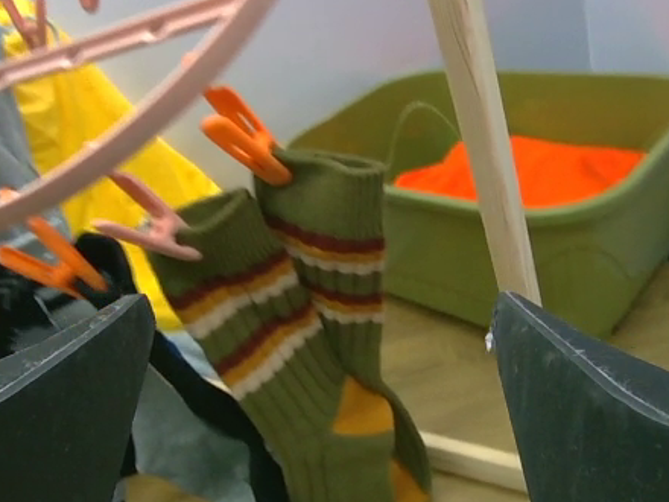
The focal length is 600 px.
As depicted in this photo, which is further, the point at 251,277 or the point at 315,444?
the point at 315,444

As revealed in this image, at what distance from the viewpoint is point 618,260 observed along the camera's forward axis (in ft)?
1.53

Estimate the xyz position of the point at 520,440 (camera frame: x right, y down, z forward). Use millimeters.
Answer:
(40, 40, 128)

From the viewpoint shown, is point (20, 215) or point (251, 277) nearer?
point (20, 215)

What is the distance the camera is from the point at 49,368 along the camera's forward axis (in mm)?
101

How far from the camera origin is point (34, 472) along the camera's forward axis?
9.6cm

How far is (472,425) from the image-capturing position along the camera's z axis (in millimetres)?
510

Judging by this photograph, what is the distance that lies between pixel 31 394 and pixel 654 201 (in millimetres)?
489

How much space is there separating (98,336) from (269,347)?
24.3cm

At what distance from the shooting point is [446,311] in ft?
1.95

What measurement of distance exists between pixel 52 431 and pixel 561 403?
0.284 feet

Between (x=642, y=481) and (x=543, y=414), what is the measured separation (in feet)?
0.12

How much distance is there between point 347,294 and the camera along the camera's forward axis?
0.35m

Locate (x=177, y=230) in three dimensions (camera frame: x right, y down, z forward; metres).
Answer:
(-0.082, -0.011, 0.311)

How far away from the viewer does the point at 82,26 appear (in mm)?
725

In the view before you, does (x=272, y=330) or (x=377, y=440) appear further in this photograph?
(x=377, y=440)

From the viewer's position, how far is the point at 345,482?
418mm

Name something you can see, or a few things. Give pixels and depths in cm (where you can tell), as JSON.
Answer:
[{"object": "olive socks", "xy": [326, 365], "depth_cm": 38.3}, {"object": "hanger", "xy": [169, 23]}]
